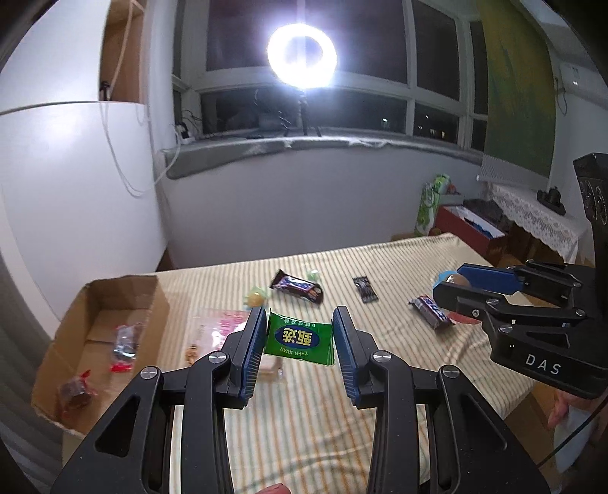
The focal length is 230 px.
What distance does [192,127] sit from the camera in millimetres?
1141

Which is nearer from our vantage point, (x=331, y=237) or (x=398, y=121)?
(x=331, y=237)

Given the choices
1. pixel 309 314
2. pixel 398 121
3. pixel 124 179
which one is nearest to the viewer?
pixel 309 314

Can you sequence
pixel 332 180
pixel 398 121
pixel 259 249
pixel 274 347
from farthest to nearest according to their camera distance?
pixel 398 121
pixel 259 249
pixel 332 180
pixel 274 347

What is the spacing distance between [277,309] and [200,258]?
0.641 metres

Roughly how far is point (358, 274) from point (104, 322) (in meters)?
0.456

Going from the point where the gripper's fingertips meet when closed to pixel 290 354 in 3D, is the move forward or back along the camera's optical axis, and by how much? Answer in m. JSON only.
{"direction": "back", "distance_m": 0.024}

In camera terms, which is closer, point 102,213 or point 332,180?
point 102,213

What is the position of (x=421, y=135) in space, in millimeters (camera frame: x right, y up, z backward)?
(1003, 958, -1557)

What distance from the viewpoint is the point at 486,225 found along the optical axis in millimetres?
774

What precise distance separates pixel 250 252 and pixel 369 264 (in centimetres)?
57.6

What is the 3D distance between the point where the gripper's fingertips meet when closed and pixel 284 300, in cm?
22.7

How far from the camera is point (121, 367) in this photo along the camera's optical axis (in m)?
0.210

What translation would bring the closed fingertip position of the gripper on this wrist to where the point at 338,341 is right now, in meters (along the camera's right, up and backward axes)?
(0.018, -0.004, 0.034)

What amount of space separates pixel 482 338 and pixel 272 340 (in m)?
0.334

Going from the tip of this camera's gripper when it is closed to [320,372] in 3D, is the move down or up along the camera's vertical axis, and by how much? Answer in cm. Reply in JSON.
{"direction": "down", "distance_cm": 10.3}

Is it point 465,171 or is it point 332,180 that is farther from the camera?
point 465,171

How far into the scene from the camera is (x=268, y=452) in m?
0.162

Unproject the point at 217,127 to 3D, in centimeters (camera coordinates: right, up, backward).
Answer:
(-51.5, 79.0, -126.3)

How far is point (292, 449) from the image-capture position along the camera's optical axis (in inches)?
6.52

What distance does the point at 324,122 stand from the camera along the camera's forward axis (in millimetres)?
1388

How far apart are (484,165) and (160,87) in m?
1.525

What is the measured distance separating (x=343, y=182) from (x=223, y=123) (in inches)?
37.08

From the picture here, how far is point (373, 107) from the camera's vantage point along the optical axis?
138.9 cm

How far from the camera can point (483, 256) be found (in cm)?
66.6

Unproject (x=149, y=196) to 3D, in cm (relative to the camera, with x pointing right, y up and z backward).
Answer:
(-47.4, 17.7, -61.6)

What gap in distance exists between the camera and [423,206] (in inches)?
37.95
